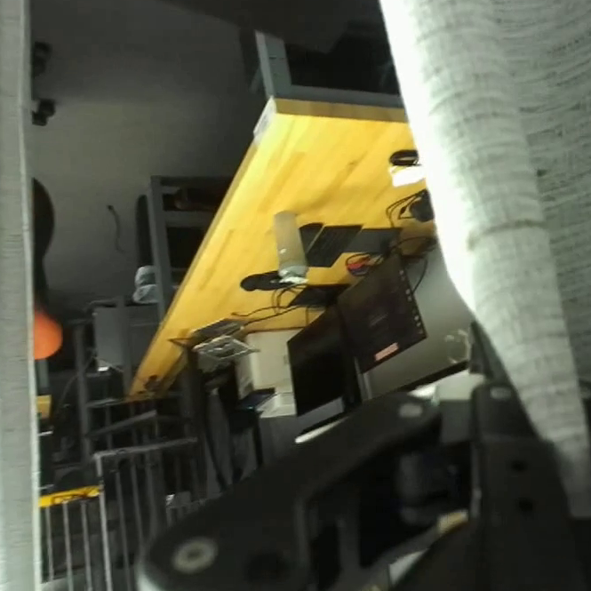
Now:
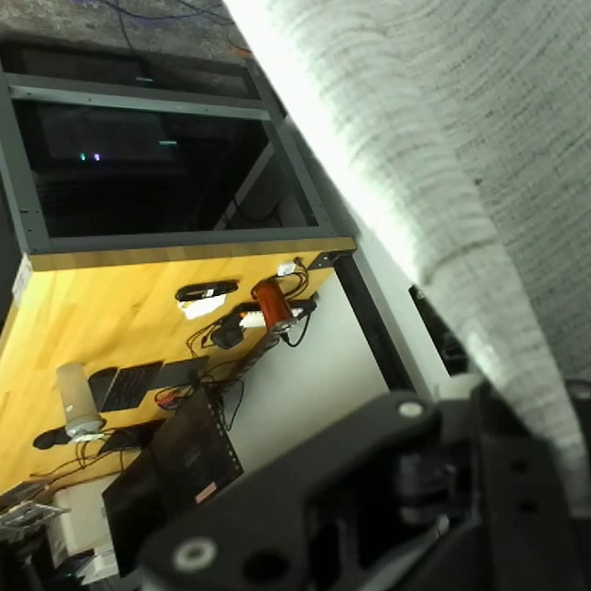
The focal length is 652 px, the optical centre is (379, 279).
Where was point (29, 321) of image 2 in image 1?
[263, 163]
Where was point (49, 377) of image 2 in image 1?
[266, 222]
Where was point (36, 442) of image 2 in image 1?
[243, 283]
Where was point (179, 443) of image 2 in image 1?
[365, 304]
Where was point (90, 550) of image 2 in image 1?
[271, 388]
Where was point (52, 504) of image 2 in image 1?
[245, 343]
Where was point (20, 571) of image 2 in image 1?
[206, 400]
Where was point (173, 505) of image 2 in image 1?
[352, 360]
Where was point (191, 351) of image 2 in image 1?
[389, 220]
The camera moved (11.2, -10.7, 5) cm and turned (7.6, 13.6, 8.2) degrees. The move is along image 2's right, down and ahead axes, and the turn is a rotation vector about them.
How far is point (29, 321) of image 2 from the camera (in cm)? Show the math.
In image 1: (263, 163)
Lens distortion: small
With the camera's turn undone = (263, 163) rotated by (-7.6, -13.6, -8.2) degrees = (86, 276)
Disparity in x = 86 − 29 = 57 px
Pixels from centre = 86 − 379 = -293 px
Depth = (focal length × move right − pixels from centre × move ahead) / disparity = (652 × 11.2 − (-293) × 5) / 57 = (7302.4 − (-1465)) / 57 = 8767.4 / 57 = 153.8 cm
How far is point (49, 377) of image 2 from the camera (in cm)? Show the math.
In image 1: (266, 222)
Lens distortion: small
With the camera's turn undone = (266, 222) rotated by (-7.6, -13.6, -8.2) degrees = (96, 337)
Disparity in x = 96 − 49 = 47 px
Pixels from centre = 96 − 379 = -283 px
Depth = (focal length × move right − pixels from centre × move ahead) / disparity = (652 × 11.2 − (-283) × 5) / 47 = (7302.4 − (-1415)) / 47 = 8717.4 / 47 = 185.5 cm
